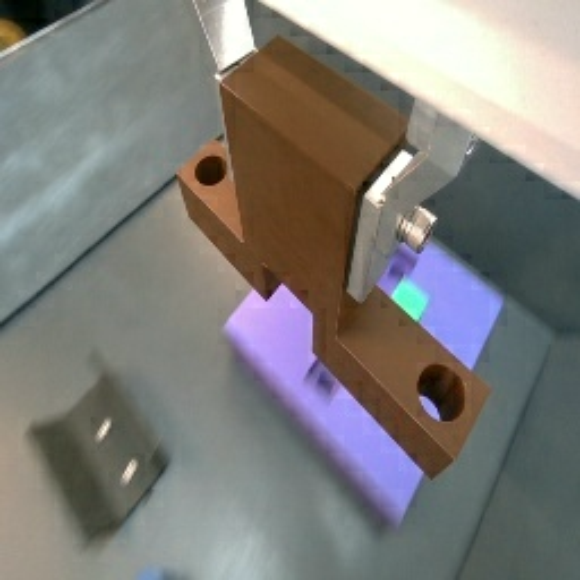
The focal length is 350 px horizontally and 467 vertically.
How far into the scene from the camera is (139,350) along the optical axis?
1.455 feet

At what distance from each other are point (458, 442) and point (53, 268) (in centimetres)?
52.3

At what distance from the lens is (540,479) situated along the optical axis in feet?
1.15

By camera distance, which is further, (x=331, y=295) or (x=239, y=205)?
(x=239, y=205)

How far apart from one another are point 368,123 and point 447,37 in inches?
1.81

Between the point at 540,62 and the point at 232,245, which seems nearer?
the point at 540,62

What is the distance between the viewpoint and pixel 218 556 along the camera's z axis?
35.1cm

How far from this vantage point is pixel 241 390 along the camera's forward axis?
0.42 m

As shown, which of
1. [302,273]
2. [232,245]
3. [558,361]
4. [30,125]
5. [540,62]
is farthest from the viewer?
[30,125]

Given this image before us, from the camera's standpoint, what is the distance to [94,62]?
1.589 feet

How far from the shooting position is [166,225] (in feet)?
1.73

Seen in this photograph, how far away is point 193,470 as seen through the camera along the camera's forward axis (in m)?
0.39

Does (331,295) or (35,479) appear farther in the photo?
(35,479)

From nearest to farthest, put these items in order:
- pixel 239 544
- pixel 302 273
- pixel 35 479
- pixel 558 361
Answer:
pixel 302 273, pixel 239 544, pixel 35 479, pixel 558 361

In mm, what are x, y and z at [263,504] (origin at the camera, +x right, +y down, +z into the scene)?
(-21, 170, 371)

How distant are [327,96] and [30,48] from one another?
1.634 feet

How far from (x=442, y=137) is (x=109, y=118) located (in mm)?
530

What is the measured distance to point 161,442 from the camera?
0.40m

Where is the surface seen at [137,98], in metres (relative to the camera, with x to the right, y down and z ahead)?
(-0.217, -0.213, 0.520)

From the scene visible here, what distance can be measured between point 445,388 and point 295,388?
216mm

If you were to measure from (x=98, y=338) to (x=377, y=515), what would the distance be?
0.37m

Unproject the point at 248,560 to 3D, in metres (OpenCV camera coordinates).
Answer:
(-0.035, 0.203, 0.349)

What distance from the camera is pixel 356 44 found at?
80 mm
